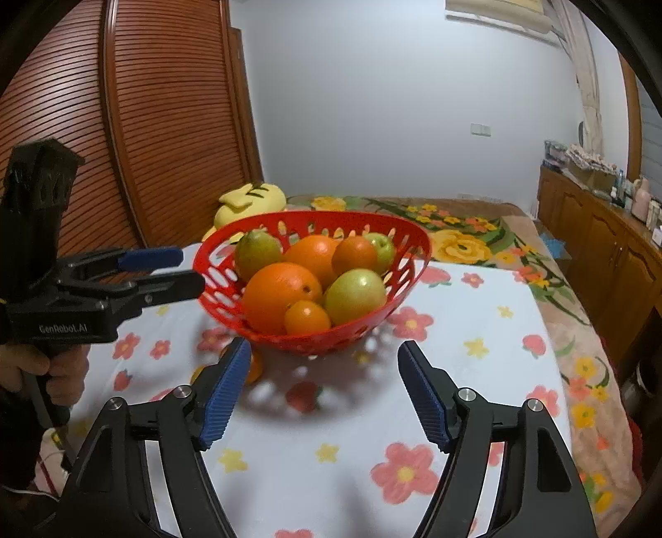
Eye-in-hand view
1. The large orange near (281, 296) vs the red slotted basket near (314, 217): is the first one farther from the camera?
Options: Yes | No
No
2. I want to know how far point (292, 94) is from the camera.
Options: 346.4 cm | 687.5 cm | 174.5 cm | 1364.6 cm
174.5 cm
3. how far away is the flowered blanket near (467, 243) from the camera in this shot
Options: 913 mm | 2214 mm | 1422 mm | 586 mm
913 mm
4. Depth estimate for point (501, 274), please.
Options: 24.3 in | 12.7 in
12.7 in
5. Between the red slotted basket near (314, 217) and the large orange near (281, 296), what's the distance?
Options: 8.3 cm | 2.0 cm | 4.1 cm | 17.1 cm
17.1 cm
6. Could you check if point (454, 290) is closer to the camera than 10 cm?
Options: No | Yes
No
